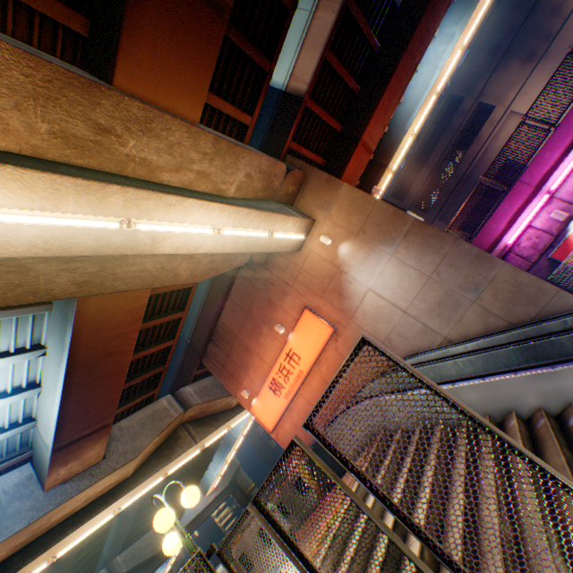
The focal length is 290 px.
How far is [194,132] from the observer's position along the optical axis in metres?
6.48

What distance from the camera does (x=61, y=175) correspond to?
14.9 ft

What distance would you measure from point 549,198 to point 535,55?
84.5 feet

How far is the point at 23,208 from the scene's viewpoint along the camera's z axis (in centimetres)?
441

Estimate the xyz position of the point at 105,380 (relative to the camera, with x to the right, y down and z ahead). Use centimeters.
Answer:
(-633, 327, 1000)

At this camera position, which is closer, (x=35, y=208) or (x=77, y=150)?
(x=35, y=208)

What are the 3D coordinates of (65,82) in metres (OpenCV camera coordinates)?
(-3.42, -3.16, 4.44)

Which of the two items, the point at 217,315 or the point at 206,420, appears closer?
the point at 217,315

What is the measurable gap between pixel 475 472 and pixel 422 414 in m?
1.78

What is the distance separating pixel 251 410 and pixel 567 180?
16.8 m

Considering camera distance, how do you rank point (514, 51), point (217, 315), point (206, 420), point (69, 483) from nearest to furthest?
point (69, 483) → point (217, 315) → point (206, 420) → point (514, 51)

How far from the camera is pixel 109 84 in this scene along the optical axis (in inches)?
223

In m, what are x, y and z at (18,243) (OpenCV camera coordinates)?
(-4.32, -0.70, 4.61)

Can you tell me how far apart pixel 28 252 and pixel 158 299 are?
7.54 meters

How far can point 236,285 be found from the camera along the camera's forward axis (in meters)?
14.8

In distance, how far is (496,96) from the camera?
1085 inches

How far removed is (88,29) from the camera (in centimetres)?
579

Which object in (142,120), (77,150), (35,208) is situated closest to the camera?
(35,208)

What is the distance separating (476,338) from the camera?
8.98 m

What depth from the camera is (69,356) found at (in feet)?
27.4

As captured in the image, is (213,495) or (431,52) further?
(213,495)

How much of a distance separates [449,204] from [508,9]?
17.5 meters

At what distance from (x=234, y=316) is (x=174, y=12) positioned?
1176 cm
